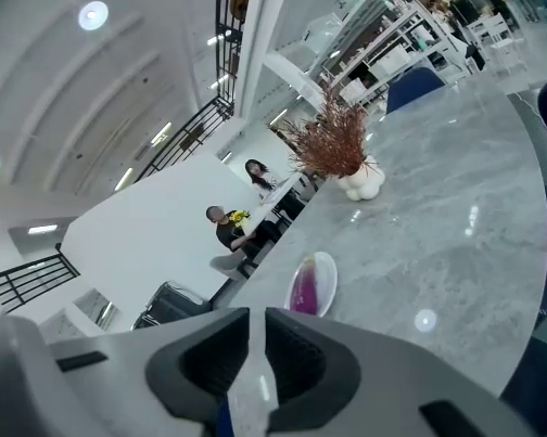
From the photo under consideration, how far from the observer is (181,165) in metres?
2.849

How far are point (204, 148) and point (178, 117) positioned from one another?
14.017ft

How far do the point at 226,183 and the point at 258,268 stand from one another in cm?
266.8

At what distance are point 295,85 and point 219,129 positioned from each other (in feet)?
8.882

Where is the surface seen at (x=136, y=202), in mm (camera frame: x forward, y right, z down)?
(2631, -2673, -368)

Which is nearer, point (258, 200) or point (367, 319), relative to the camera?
point (367, 319)

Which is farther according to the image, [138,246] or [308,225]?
[138,246]

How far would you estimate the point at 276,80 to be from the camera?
12.697ft

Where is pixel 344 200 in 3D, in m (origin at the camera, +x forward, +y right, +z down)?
(0.488, 0.217, -0.058)

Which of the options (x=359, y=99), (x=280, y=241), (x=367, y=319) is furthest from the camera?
(x=359, y=99)

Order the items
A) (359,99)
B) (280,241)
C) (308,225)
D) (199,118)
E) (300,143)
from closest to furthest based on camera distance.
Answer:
(300,143), (308,225), (280,241), (359,99), (199,118)

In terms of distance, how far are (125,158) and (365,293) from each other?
8567 mm

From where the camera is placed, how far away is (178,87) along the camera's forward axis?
476.0cm

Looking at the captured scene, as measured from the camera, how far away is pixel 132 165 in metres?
5.848

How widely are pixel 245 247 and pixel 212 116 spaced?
476.4cm

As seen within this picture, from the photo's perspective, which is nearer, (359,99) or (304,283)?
(304,283)

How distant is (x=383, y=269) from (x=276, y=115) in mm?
6804

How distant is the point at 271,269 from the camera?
0.542m

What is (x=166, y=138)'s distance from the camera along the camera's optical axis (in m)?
6.260

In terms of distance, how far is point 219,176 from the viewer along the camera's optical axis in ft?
9.842

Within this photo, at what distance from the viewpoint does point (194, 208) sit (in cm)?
290.0

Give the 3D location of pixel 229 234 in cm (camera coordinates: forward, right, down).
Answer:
(201.0, -55.1, 20.1)

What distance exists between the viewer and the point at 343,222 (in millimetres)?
412
